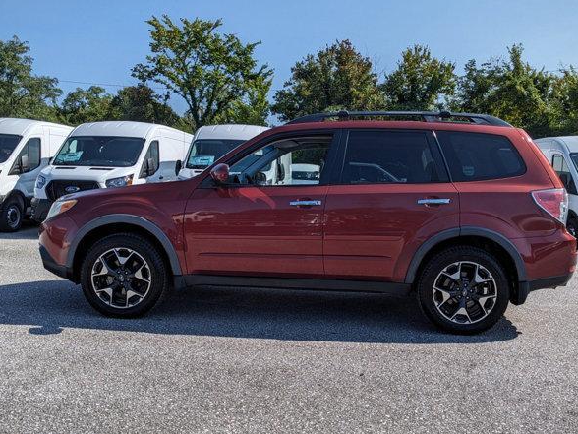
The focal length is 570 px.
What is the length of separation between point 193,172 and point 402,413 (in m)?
8.76

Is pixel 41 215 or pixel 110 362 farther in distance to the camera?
pixel 41 215

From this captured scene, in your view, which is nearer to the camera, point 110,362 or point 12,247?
point 110,362

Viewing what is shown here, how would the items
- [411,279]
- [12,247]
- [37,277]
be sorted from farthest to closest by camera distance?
[12,247] → [37,277] → [411,279]

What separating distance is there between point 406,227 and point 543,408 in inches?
71.5

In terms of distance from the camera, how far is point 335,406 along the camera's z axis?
11.2 feet

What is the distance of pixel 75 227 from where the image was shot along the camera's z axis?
5239 mm

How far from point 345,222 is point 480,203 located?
114 cm

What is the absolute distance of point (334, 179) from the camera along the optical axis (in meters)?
5.02

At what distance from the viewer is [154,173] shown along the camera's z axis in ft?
39.1

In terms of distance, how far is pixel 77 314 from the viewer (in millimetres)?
5383

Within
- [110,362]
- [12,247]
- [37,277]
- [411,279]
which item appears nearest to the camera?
[110,362]

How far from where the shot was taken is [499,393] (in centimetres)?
364

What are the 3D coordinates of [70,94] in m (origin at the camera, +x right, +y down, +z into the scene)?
(-24.62, -13.73, 64.55)

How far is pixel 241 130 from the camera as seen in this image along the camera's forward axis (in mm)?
12540

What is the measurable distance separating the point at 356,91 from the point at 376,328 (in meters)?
30.0

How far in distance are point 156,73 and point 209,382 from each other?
3902cm

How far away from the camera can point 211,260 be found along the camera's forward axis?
5099 mm

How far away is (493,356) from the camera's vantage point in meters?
4.35

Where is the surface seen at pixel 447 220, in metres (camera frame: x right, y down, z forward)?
(1.33, 0.03, 4.76)

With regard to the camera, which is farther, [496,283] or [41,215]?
[41,215]

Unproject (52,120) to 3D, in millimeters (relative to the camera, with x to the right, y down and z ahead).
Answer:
(-20189, -8232, 49003)

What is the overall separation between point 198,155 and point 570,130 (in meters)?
17.8
